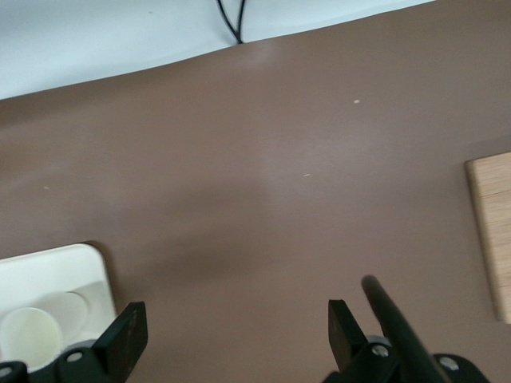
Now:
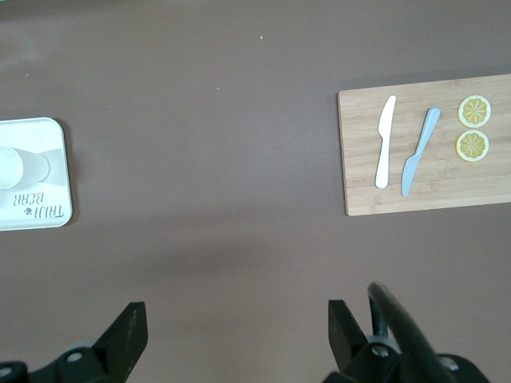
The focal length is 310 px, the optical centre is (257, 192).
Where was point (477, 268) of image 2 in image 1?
out of view
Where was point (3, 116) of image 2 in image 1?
[19, 247]
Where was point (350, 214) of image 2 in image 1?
[508, 321]
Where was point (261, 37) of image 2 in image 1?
[356, 101]
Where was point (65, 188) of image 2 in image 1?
hidden
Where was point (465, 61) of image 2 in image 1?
out of view
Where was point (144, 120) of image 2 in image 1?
[212, 229]
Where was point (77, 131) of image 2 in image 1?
[122, 254]
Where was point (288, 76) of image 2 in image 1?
[399, 148]
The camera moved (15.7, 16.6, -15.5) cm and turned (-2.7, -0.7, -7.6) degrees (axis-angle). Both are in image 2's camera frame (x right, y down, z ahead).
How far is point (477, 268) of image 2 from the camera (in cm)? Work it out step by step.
Same point in image 1: out of view, so can't triangulate
Estimated depth ≈ 60.2 cm
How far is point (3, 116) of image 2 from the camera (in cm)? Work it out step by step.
Same point in image 1: (19, 247)
Lens distortion: small
Without the rotation = (19, 247) rotated by (2.7, 0.7, 7.6) degrees = (22, 200)
Disparity in y = 200 - 116 = 84 px
Pixels from centre = 200 - 192 = 8 px
Depth = (focal length × move down - pixels from centre × move ahead) / disparity = (310 × 16.6 - 8 × (-15.5)) / 84 = (5146 - (-124)) / 84 = 5270 / 84 = 62.7 cm
